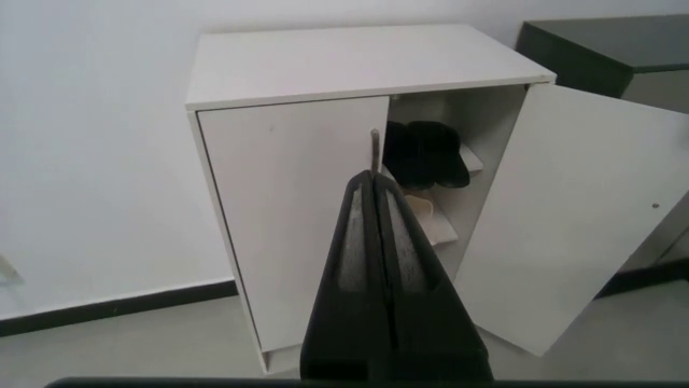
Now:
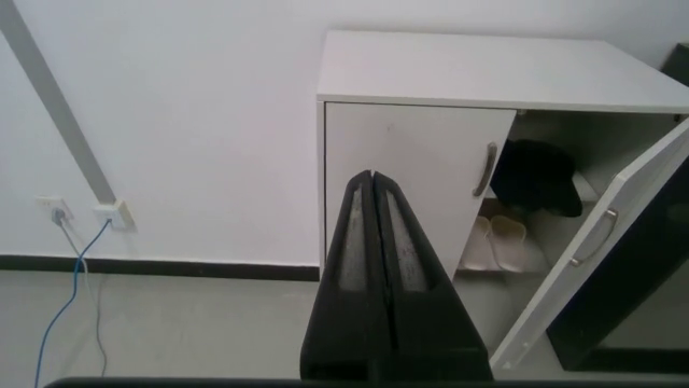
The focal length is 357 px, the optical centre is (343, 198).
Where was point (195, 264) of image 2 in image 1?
[107, 303]
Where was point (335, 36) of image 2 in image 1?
[208, 40]
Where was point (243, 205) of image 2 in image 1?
[149, 230]
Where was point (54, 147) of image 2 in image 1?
out of view
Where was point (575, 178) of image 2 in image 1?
[461, 151]
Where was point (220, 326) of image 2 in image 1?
[147, 363]
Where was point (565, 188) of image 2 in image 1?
[453, 161]
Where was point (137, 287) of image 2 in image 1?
[38, 344]
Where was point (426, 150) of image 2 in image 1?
[313, 145]
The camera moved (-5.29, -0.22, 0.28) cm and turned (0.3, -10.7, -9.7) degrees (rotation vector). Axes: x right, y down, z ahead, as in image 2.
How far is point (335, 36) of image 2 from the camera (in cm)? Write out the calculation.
In image 1: (208, 40)
Lens distortion: small
Without the rotation = (208, 40) rotated by (-0.3, 10.7, 9.7) degrees = (306, 35)
Parallax in x = 306 - 335 = -29 px
Pixels from centre = 306 - 343 = -37 px
Depth = (focal length * move right - pixels from centre * move ahead) / parallax = (357 * (-5.29) - (-37) * 0.28) / (-29) = (-1888.53 - (-10.36)) / (-29) = -1878.17 / (-29) = 64.8 cm
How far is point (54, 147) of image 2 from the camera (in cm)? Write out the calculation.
In image 1: out of view, so can't triangulate
Depth: about 85.9 cm
